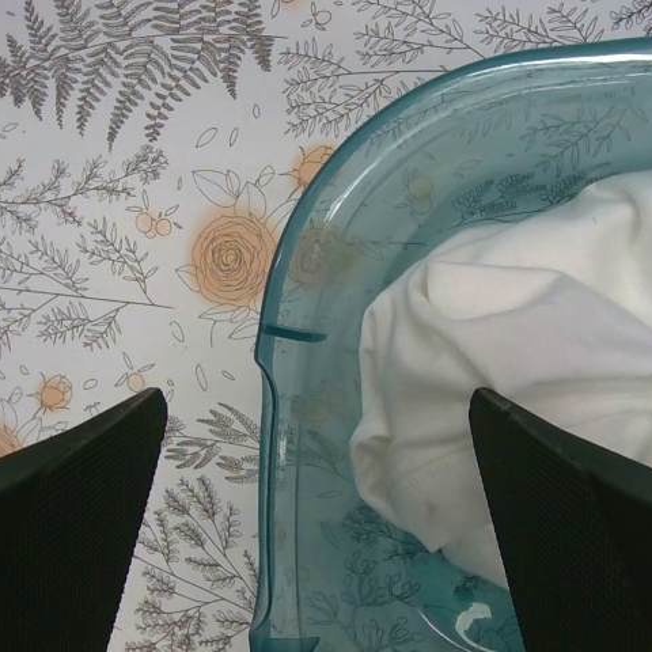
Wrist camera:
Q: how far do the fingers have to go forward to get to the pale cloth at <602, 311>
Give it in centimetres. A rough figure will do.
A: ~2 centimetres
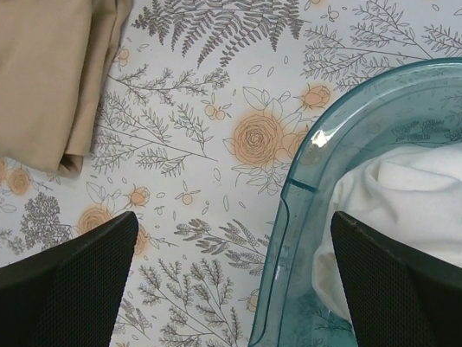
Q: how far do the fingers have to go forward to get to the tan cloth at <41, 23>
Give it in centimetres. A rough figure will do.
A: ~22 centimetres
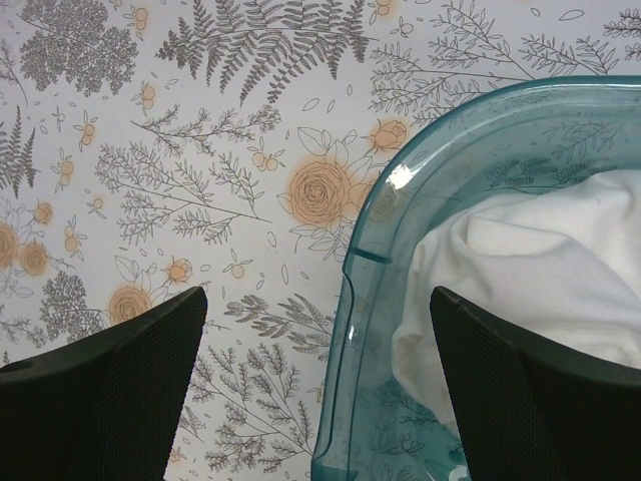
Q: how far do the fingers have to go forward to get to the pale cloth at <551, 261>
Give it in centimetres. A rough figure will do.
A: ~1 centimetre
